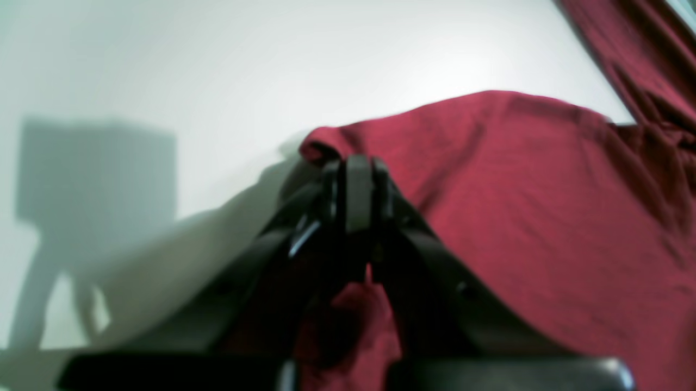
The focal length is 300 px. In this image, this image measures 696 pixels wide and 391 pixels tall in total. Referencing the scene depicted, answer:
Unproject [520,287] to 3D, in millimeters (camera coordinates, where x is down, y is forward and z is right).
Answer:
(50, 166, 94)

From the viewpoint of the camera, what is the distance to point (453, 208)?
161mm

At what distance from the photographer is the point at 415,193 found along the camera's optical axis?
156 millimetres

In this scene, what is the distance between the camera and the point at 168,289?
119 mm

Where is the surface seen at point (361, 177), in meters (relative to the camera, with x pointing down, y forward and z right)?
(-0.007, 0.102, 0.003)

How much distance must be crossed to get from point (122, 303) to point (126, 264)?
0.01 metres

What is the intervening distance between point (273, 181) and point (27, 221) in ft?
0.30

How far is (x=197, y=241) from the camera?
12.7 centimetres

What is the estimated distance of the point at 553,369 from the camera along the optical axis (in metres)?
0.04

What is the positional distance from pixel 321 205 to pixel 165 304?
0.264 ft

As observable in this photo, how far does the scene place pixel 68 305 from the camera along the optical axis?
0.352ft

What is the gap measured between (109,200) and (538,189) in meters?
0.23

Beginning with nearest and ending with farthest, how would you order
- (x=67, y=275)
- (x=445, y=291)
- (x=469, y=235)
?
(x=445, y=291) < (x=67, y=275) < (x=469, y=235)

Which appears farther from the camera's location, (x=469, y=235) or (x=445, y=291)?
(x=469, y=235)

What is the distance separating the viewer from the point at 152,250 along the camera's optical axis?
121mm

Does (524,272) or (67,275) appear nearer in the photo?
(67,275)

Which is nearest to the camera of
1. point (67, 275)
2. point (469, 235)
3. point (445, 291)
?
point (445, 291)

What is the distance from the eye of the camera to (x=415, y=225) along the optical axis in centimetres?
8.6

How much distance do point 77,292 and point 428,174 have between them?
0.532 feet

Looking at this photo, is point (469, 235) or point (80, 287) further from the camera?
point (469, 235)

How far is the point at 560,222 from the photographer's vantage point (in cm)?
18.8

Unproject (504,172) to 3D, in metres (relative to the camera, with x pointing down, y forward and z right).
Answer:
(-0.016, 0.184, 0.094)
